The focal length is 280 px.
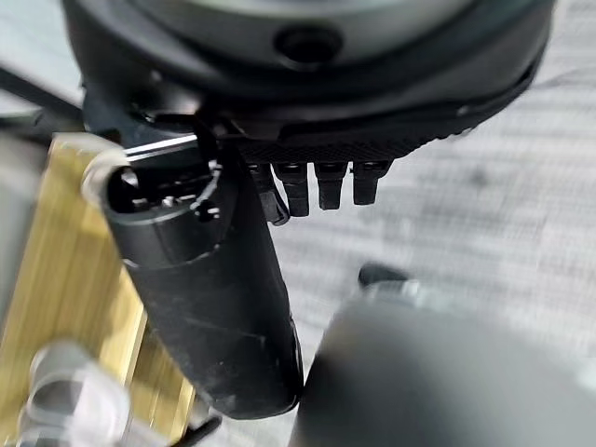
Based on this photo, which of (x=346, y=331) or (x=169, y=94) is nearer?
(x=169, y=94)

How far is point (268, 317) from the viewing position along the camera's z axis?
0.077 m

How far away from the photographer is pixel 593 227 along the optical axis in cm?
48.5

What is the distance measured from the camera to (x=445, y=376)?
8.9 cm

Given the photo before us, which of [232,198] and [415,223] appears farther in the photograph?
[415,223]

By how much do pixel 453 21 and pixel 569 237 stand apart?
0.652 metres

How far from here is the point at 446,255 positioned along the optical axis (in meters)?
0.568

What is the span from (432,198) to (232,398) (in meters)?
0.604

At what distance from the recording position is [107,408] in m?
0.460

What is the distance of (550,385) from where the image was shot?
101 millimetres

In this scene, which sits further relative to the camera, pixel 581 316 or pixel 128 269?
pixel 581 316

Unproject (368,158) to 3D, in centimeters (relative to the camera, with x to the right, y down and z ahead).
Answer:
(1.9, -2.0, 7.5)

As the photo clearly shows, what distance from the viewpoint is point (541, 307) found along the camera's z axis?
501 mm

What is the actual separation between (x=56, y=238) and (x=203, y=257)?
0.660 metres

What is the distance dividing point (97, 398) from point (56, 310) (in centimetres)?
21.0

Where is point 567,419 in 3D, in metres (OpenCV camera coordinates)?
(0.092, 0.063, 0.093)

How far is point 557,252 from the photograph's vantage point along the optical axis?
50.2 centimetres

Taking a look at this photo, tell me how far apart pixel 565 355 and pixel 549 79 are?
510 mm

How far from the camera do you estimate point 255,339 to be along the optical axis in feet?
0.252

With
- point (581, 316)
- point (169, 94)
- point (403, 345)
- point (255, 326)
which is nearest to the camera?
point (169, 94)

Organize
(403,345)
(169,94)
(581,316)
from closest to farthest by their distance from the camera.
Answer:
1. (169,94)
2. (403,345)
3. (581,316)

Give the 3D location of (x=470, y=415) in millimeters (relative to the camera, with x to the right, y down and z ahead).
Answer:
(49, 51, 79)

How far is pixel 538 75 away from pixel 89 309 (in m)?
0.994
